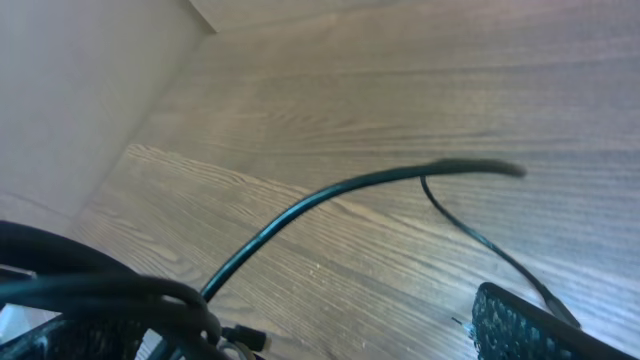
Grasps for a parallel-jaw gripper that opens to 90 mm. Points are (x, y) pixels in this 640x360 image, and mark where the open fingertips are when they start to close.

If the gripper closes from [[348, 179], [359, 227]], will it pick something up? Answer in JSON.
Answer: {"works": false, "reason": "off_balance"}

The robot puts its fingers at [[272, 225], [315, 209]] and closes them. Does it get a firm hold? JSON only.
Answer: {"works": false, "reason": "too_narrow"}

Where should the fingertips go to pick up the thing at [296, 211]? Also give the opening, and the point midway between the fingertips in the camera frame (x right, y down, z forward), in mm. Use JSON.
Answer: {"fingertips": [[275, 209], [276, 256]], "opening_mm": 69, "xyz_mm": [-54, 71, 428]}

